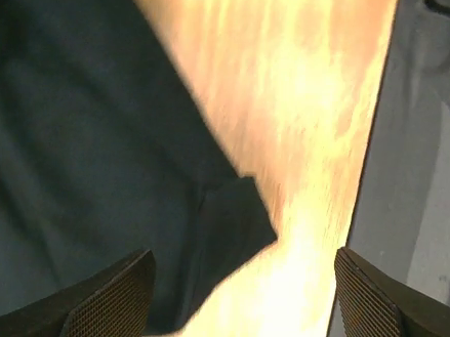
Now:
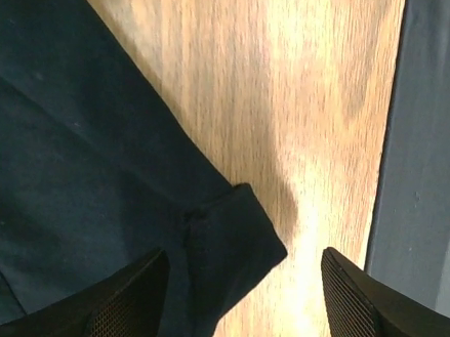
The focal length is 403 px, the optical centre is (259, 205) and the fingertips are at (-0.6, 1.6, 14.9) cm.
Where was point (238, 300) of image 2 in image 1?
[232, 270]
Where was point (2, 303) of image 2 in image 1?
[35, 255]
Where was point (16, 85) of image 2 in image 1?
[87, 73]
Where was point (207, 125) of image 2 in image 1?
[224, 128]
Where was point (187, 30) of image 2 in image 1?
[218, 54]
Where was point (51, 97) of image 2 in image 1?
[110, 87]
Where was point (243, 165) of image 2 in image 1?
[249, 163]
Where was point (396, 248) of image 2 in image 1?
[369, 251]
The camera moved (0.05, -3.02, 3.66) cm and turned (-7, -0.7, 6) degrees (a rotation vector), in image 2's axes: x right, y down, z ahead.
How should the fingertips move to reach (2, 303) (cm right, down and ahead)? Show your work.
Match in image 1: (35, 255)
Lens distortion: small
With the camera's turn undone = (35, 255) rotated by (7, 0.7, -6) degrees = (48, 228)
Disparity in y = 228 - 303 = -75 px
Pixels from centre = 228 - 205 = 23 px
Depth = (focal length * move down - pixels from centre * move ahead) / disparity = (403 * (-3.02) - 23 * 3.66) / (-75) = (-1217.06 - 84.18) / (-75) = -1301.24 / (-75) = 17.3 cm
Right of the camera ≈ -11.2 cm
Down from the camera ≈ 4.3 cm
Offset = (right, down, depth) - fingertips = (-11.2, 4.3, 17.3) - (-0.6, 1.6, 14.9) = (-10.6, 2.7, 2.4) cm
Between the fingers? no
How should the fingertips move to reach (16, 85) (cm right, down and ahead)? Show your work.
Match in image 1: (87, 73)
Lens distortion: small
With the camera's turn undone = (87, 73) rotated by (7, 0.7, -6) degrees = (69, 37)
Disparity in x = 69 - 16 = 53 px
Pixels from centre = 69 - 259 = -190 px
Depth = (focal length * move right - pixels from centre * move ahead) / disparity = (403 * 0.05 - (-190) * 3.66) / 53 = (20.15 - (-695.4)) / 53 = 715.55 / 53 = 13.5 cm
Right of the camera = (x - centre x) * depth / focal length = (16 - 259) * 13.5 / 403 = -8.1 cm
Down from the camera = (y - centre y) * depth / focal length = (85 - 205) * 13.5 / 403 = -4.0 cm
Offset = (right, down, depth) - fingertips = (-8.1, -4.0, 13.5) - (-0.6, 1.6, 14.9) = (-7.5, -5.6, -1.4) cm
Between the fingers? no
